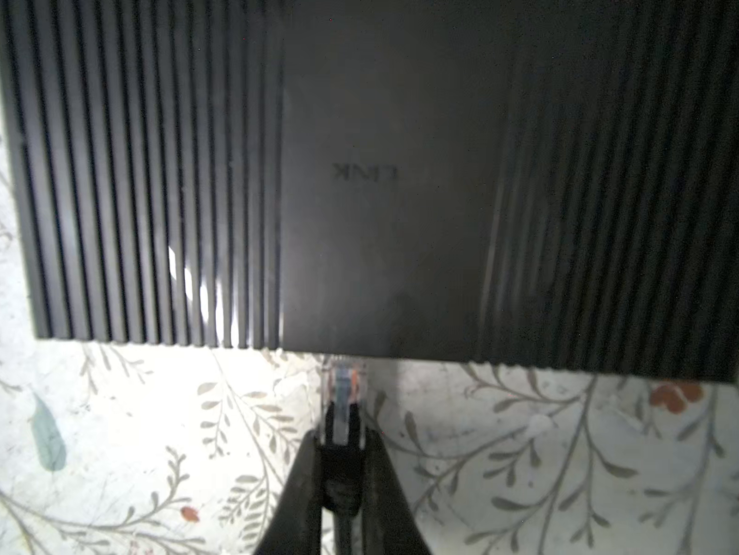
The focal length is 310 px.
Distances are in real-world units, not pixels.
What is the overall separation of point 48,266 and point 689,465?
182 millimetres

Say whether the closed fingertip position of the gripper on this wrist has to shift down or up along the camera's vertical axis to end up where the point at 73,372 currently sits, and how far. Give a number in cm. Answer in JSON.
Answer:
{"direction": "up", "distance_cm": 2.1}

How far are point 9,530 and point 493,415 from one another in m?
0.17

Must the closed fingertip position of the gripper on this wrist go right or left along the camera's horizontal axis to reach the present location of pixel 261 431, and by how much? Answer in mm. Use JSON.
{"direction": "left", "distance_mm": 25}

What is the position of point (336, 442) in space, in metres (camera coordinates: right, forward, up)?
(-0.009, 0.078, -0.038)

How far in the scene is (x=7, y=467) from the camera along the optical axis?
0.309 ft

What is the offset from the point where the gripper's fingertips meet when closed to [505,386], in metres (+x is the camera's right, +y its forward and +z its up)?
(0.048, 0.000, 0.019)

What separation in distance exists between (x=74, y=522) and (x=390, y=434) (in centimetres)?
11.2

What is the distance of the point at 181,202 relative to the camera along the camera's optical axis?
0.209 feet

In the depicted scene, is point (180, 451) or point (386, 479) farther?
point (180, 451)

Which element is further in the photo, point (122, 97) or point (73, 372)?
point (73, 372)

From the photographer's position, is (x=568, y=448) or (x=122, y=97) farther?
(x=568, y=448)

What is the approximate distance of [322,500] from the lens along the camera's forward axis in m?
0.08

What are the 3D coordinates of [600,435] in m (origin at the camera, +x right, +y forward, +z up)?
(0.068, 0.099, -0.044)

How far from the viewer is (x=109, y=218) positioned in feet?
0.21

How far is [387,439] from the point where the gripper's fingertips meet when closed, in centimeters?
1.5

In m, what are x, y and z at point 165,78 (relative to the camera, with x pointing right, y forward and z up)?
(-0.042, 0.059, 0.038)

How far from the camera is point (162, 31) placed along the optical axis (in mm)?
58

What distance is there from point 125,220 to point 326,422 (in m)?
0.06

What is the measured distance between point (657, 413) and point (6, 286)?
0.19 m

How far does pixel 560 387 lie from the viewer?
96 millimetres

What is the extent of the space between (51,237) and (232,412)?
63 millimetres

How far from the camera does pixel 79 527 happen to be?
10.0 cm

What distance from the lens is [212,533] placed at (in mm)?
102

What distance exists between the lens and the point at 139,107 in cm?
5.9
